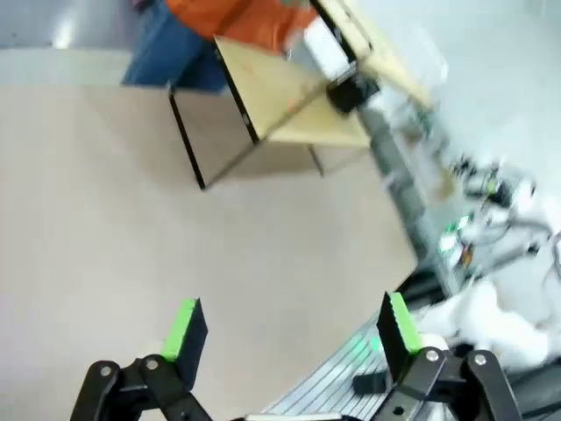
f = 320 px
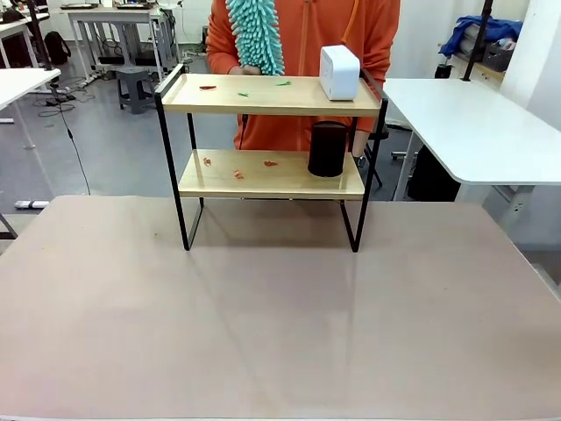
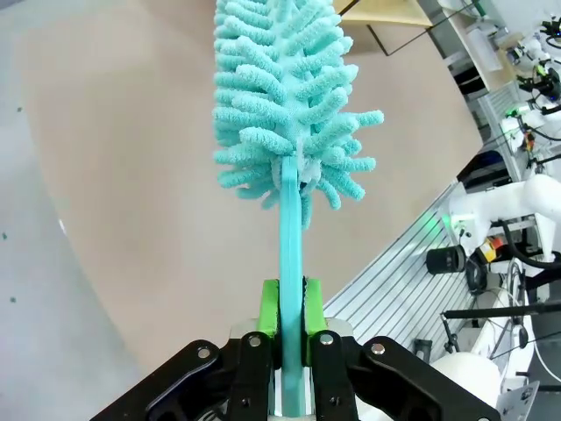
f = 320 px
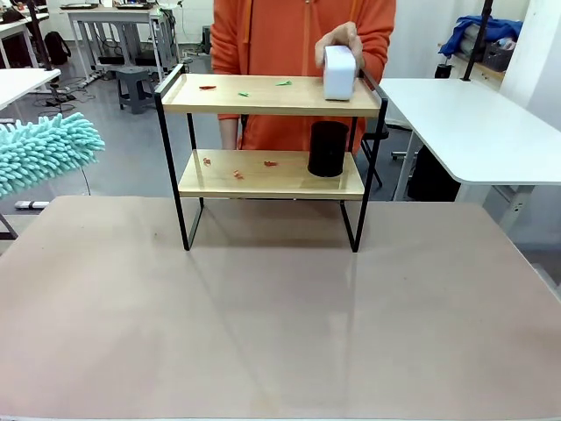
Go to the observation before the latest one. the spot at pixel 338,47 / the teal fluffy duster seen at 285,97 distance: 0.04 m
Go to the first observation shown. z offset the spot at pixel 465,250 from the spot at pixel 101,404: 1.96 m
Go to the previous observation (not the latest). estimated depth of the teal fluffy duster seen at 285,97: 0.13 m
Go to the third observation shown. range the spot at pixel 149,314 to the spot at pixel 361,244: 0.37 m
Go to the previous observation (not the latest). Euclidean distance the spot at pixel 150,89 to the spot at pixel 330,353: 0.43 m
